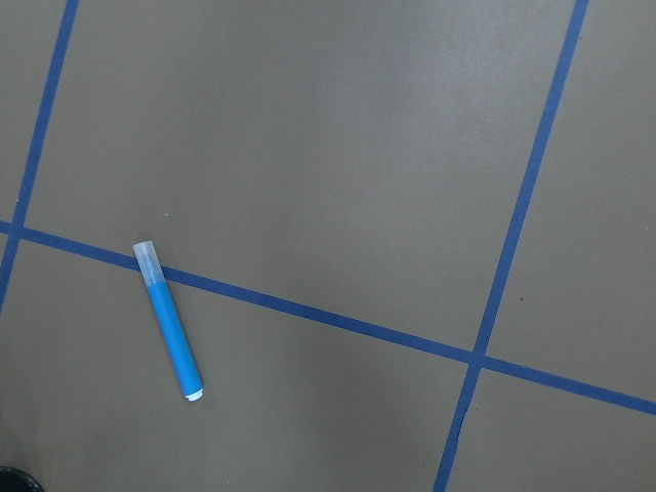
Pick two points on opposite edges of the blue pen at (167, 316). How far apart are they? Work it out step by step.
True size ≈ 13.3 cm
Endpoints: (142, 242), (196, 399)
Size in the image = √((196 - 142)² + (399 - 242)²) = 166 px
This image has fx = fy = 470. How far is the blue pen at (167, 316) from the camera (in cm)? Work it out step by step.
Distance = focal length × true size / size in the image = 470 × 13.3 / 166 = 37.7 cm
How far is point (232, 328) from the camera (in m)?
0.39
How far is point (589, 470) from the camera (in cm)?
38.5
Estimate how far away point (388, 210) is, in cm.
38.6
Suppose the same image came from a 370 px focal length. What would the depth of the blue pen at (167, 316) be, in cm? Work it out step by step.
Distance = focal length × true size / size in the image = 370 × 13.3 / 166 = 29.6 cm
